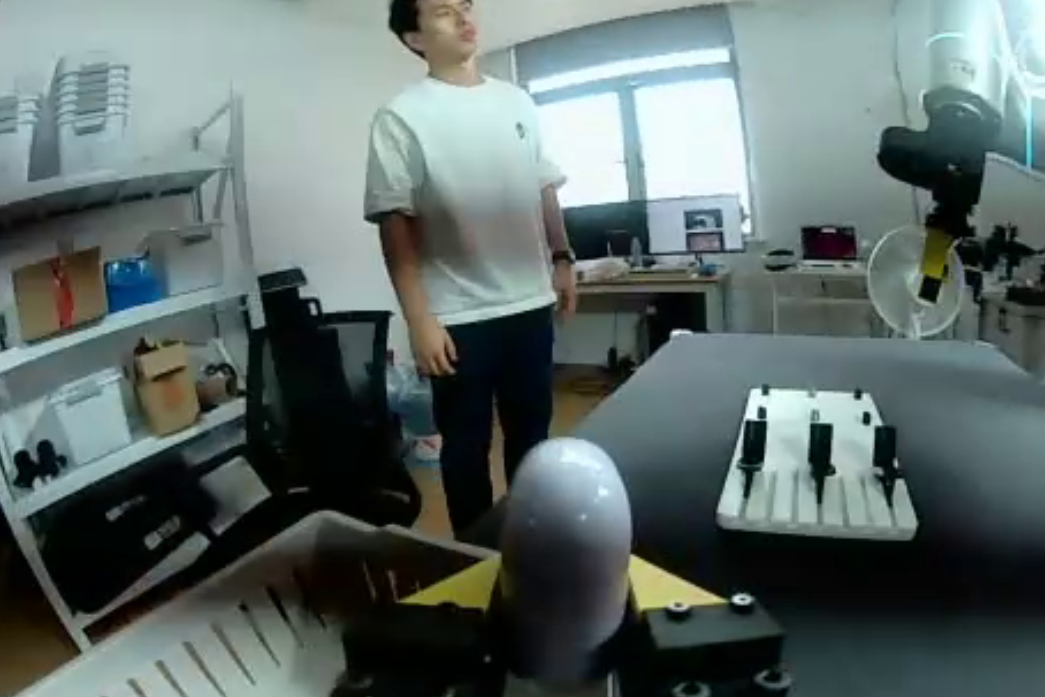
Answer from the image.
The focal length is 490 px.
The real-world width of the earbud case is close to 2.4 cm.
The distance between the lens and the earbud case is 8.1 cm.
